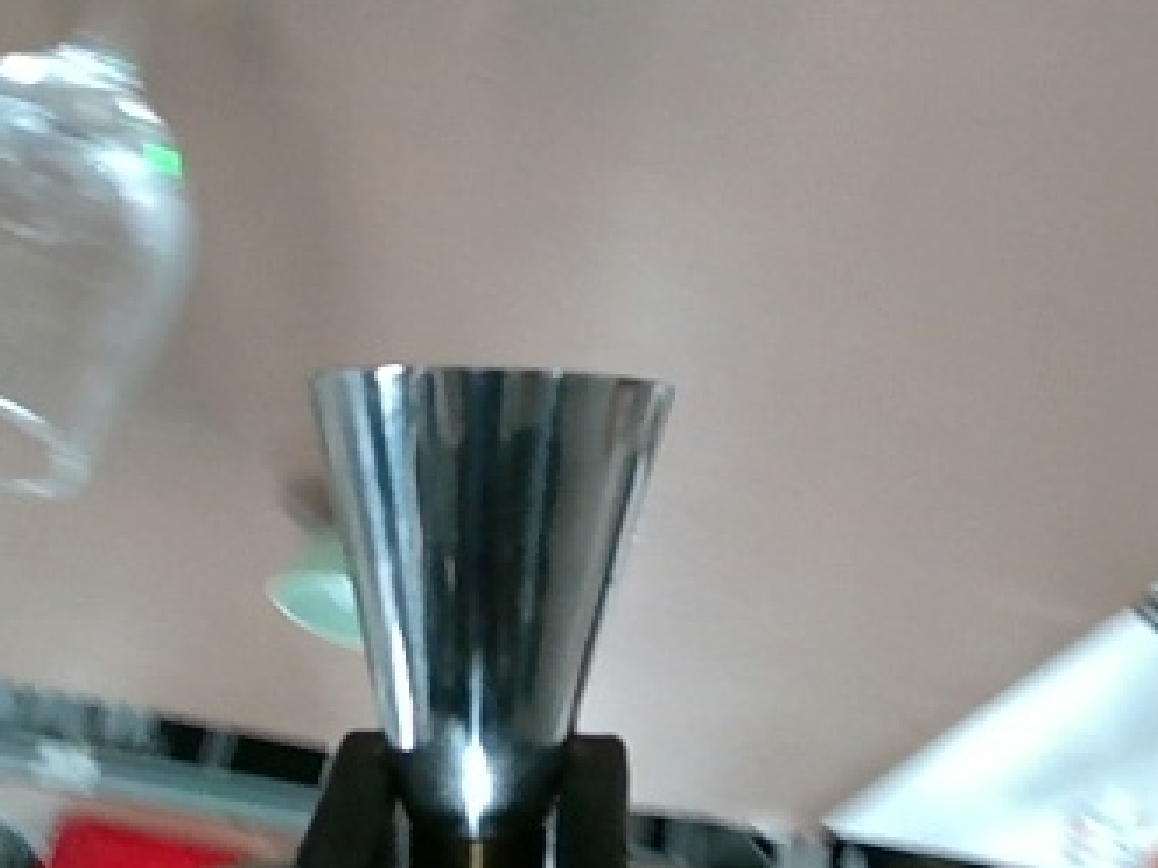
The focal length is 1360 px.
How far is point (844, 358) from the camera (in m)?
0.594
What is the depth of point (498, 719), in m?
0.142
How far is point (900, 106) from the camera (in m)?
0.449
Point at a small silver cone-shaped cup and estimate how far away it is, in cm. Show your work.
Pixel: (488, 481)
Edges: (472, 835), (494, 373)
Span in the image = √((494 − 472)² + (835 − 373)²) = 463 px
Real span ≈ 4.8 cm
Distance from the camera = focal length × real span ÷ span in the image = 1360 × 4.8 ÷ 463 = 14.1 cm
